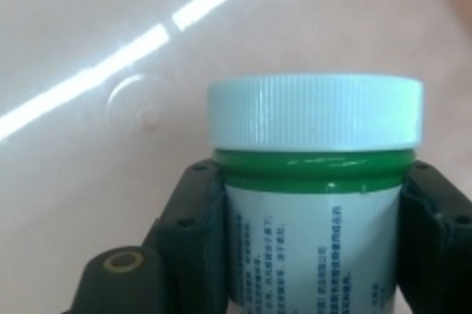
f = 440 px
What's the biggest dimension of the white ribbed lid at pixel (321, 113) in millimetres?

I'd say 44 mm.

how wide the white ribbed lid at pixel (321, 113) is in millimetres?

Close to 14 mm.

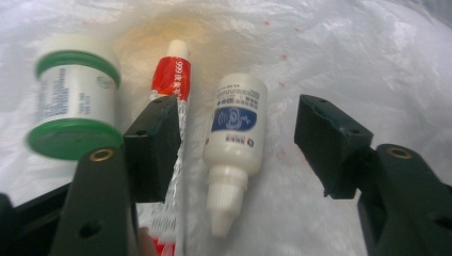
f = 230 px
What's the biggest dimension of the white dropper bottle at pixel (235, 142) in millimetres?

I'd say 86 mm.

how wide the white dropper bottle at pixel (235, 142) is in millimetres?

Close to 29 mm.

